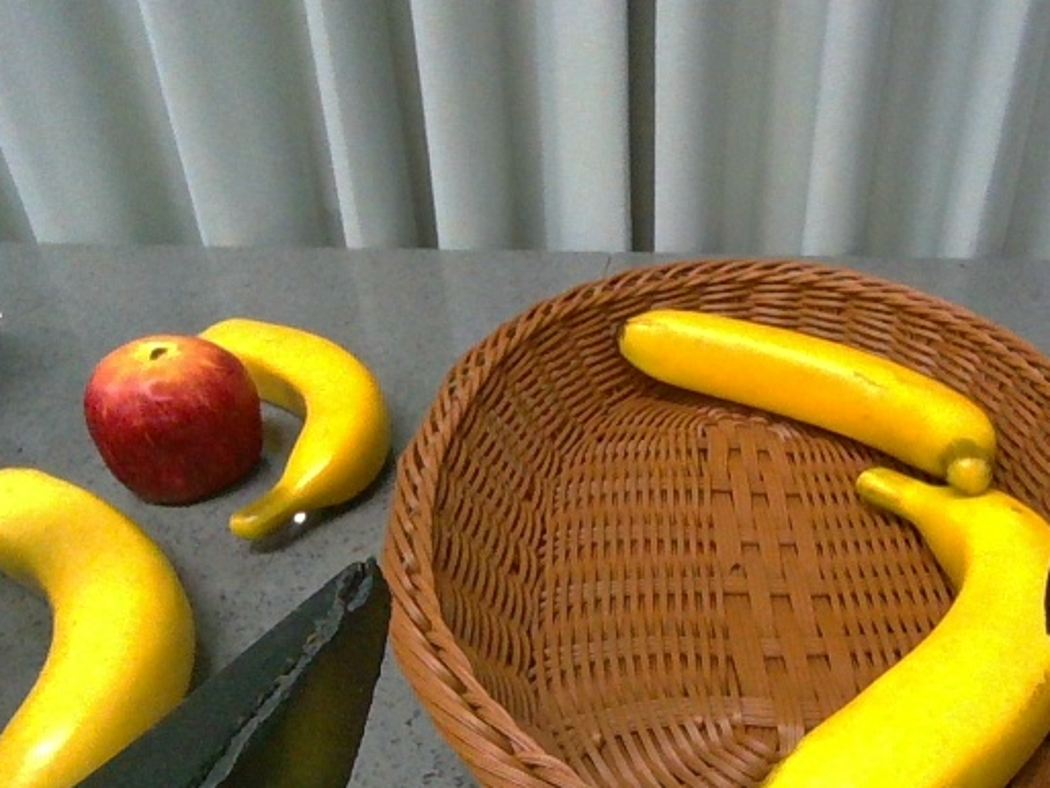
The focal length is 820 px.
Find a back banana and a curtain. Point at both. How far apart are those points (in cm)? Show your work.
Back banana: at (801, 383), depth ≈ 37.1 cm
Curtain: at (586, 56), depth ≈ 57.3 cm
Difference across the image ≈ 25.7 cm
Depth difference = 57.3 - 37.1 = 20.2 cm
Straight-line distance = sqrt(difference across the image^2 + depth difference^2) = sqrt(25.7^2 + 20.2^2) = 32.7 cm
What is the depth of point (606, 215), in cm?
63.6
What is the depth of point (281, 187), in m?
0.654
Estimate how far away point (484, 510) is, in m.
0.304
